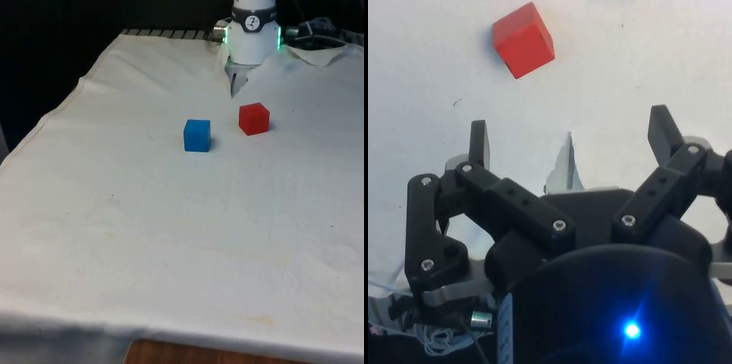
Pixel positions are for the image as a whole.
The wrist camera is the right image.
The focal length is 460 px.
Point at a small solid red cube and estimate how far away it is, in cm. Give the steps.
Position in the image: (524, 39)
Edges: (508, 15), (536, 68)
Size in the image = √((536 - 508)² + (68 - 15)²) = 60 px
Physical size ≈ 6.6 cm
Depth = focal length × physical size / size in the image = 460 × 6.6 / 60 = 50.6 cm
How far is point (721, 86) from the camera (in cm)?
57.3
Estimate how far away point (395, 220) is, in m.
0.73
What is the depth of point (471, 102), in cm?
58.6
